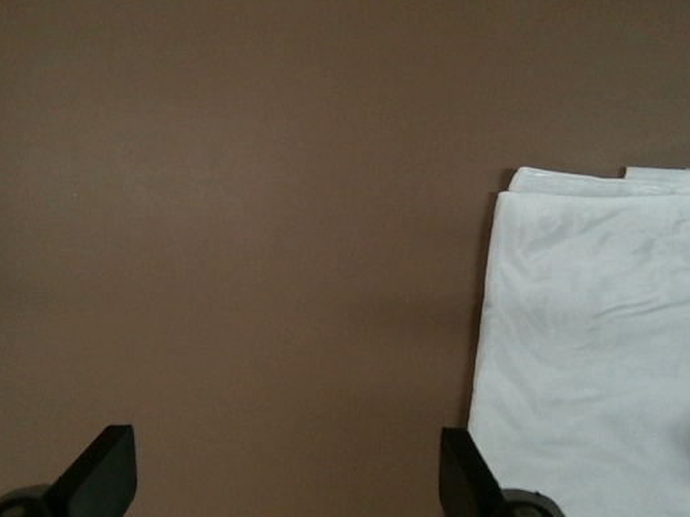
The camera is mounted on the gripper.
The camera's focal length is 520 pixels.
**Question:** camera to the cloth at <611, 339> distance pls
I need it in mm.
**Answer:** I'd say 554 mm.

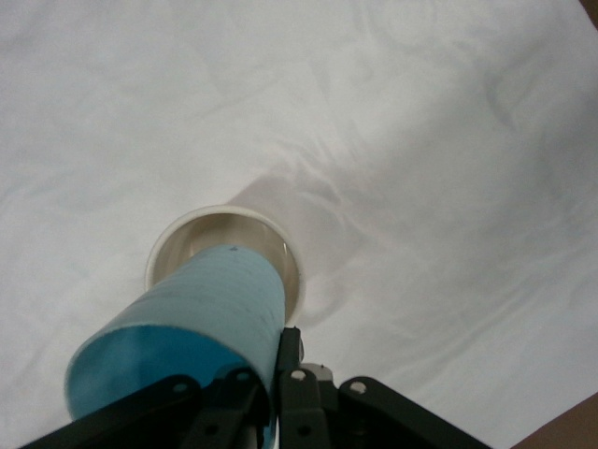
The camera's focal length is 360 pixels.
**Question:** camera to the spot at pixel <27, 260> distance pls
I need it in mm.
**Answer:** I'd say 282 mm.

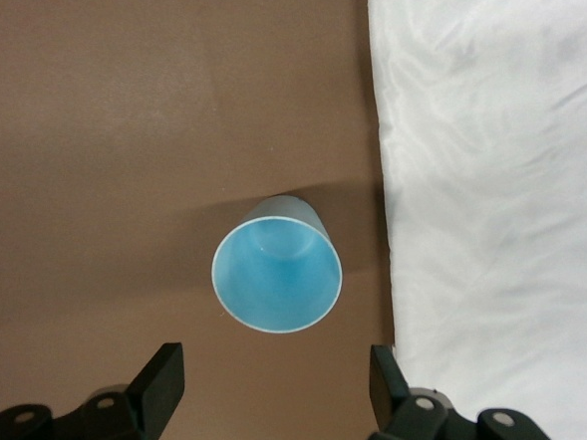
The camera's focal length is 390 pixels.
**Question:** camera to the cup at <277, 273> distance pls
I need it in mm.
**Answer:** I'd say 301 mm.

